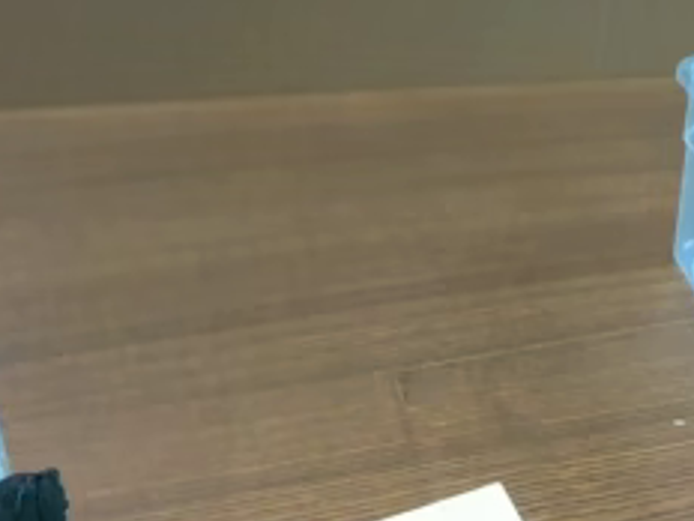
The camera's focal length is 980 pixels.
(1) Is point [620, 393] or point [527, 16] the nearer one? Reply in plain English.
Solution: Point [620, 393] is the nearer one.
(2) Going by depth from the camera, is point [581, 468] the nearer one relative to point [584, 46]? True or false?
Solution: true
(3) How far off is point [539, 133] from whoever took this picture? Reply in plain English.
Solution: Point [539, 133] sits about 22.5 inches away.
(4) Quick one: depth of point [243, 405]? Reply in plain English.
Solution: About 15.0 inches.
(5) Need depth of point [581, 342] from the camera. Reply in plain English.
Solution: The depth is 16.0 inches.
